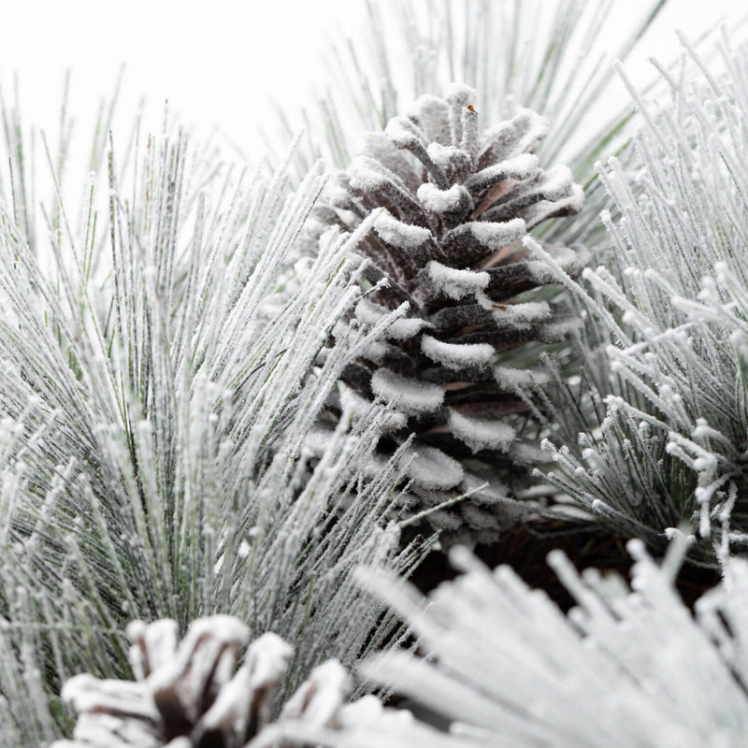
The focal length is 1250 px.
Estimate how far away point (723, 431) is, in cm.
19.0
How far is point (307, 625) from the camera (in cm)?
18.0
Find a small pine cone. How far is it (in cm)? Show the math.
Location: (455, 299)
Endpoints: (448, 93), (470, 542)
Size in pixels = sqrt((470 - 448)^2 + (542 - 93)^2) = 450 px
Physical size: about 7.8 cm
Depth = focal length * physical size / size in pixels = 1250 * 7.8 / 450 = 21.7 cm
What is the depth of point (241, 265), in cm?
19.6
